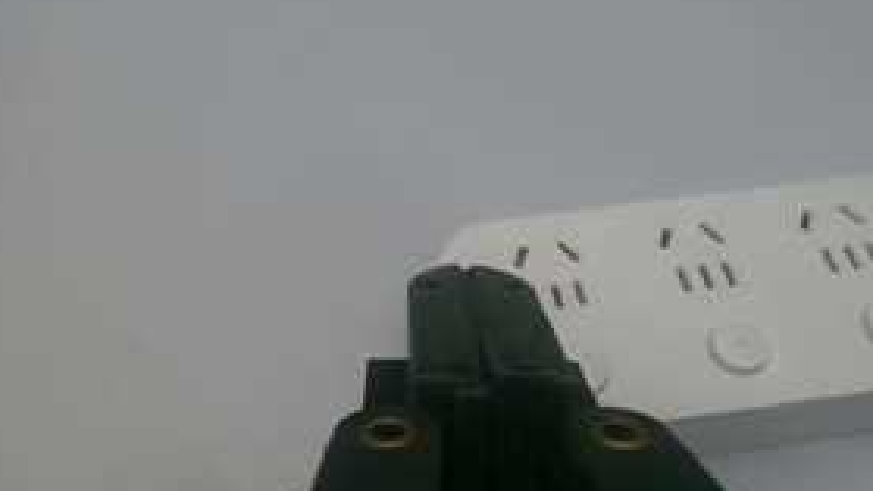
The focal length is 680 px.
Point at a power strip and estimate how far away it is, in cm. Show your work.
Pixel: (808, 304)
Edges: (746, 192), (777, 441)
Span in pixels = √((777 - 746)² + (441 - 192)²) = 251 px
Real span ≈ 7.1 cm
Distance = focal length · real span / span in pixels = 680 · 7.1 / 251 = 19.2 cm
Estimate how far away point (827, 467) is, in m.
0.187
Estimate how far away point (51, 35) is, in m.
0.307
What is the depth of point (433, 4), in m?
0.305
